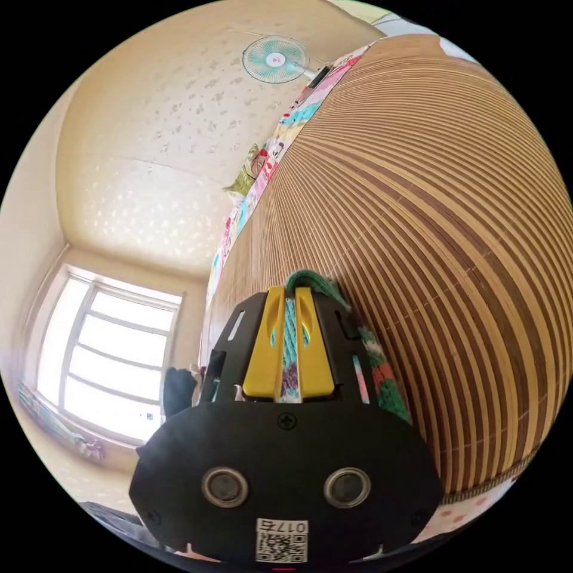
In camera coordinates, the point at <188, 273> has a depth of 2.614 metres.
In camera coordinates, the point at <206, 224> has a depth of 1.977 metres.
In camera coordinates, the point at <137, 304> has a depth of 2.124 metres.
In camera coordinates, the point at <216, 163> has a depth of 1.372 metres.
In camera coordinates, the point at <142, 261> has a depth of 2.164 metres.
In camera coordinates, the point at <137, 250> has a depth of 2.001 metres.
